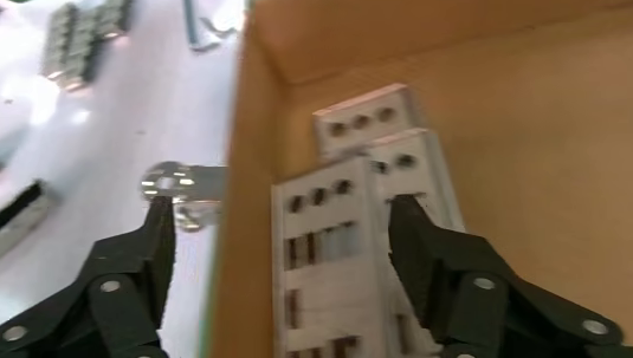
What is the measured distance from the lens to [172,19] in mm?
537

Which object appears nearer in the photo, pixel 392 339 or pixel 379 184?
pixel 392 339

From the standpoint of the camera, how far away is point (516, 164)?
0.211 meters

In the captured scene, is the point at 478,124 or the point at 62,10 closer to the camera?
the point at 478,124

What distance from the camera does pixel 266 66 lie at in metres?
0.246

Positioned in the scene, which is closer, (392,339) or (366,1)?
(392,339)

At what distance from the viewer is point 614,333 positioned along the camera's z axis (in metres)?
0.106

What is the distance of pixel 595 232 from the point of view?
7.49 inches

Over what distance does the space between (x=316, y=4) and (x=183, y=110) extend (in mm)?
251

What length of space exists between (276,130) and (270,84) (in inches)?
0.91

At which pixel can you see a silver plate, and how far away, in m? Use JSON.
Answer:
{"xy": [337, 295], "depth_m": 0.188}

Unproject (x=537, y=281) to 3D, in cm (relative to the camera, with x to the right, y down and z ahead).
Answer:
(7.5, 3.6, 18.7)

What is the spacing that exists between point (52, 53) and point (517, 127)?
511mm

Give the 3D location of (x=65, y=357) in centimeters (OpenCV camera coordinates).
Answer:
(-5.2, 3.7, 9.9)

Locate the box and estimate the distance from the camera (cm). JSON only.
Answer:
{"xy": [596, 176], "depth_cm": 20.1}

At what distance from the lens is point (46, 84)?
548 millimetres

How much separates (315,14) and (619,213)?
5.67 inches

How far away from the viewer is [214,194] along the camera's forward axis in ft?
0.788

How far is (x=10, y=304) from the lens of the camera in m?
0.402
